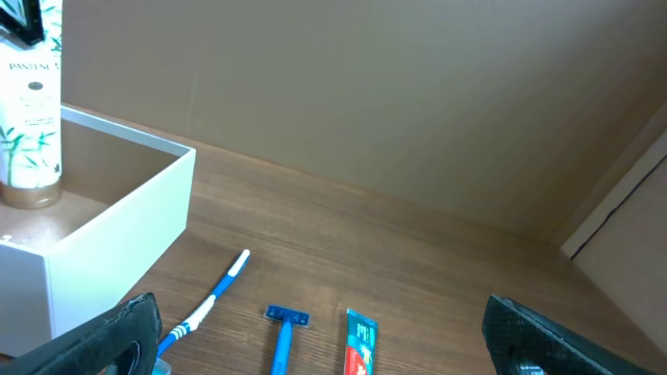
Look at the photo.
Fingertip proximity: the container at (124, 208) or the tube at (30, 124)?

the container

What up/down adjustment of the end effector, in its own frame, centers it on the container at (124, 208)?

4.3 cm down

